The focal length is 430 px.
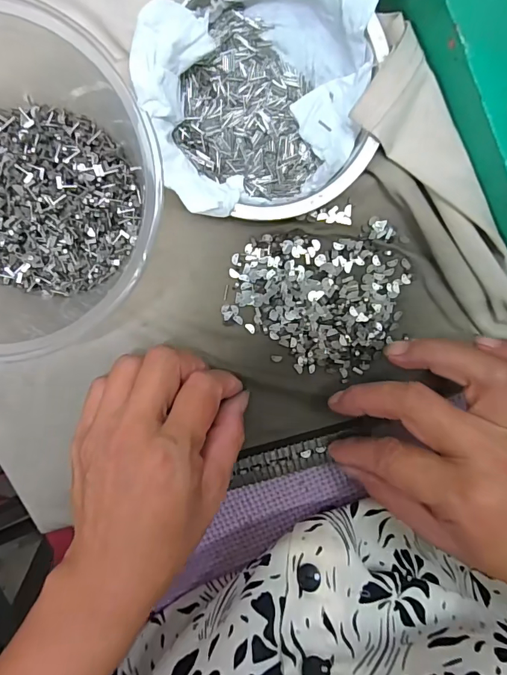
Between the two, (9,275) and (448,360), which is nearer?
(448,360)

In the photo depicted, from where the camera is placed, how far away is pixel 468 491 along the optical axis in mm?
188

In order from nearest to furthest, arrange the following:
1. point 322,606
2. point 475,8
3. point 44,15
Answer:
point 44,15 → point 475,8 → point 322,606

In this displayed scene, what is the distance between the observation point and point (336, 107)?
22.9cm

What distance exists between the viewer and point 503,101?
19.5cm

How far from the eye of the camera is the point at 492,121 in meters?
0.197

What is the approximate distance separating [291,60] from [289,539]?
0.842 ft

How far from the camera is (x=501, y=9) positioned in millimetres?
185

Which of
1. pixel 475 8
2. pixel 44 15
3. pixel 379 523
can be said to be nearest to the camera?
pixel 44 15

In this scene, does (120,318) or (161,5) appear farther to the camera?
(120,318)

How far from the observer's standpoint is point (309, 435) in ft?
0.843

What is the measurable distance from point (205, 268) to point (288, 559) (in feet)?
0.525

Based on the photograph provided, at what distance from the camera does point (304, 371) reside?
257mm

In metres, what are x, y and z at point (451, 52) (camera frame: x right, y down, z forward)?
(0.091, -0.132, 0.196)

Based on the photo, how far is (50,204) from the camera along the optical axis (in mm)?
216

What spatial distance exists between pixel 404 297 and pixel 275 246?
0.268 ft

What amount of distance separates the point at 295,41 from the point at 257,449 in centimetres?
22.7

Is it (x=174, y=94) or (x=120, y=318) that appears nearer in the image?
(x=174, y=94)

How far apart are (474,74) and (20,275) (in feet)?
0.808

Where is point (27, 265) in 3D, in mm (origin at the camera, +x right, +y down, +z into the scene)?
(-124, -40, 229)

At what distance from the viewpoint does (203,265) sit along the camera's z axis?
0.794ft

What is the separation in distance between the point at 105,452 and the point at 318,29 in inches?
9.41

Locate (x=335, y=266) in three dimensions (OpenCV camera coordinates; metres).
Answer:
(0.046, -0.041, 0.246)
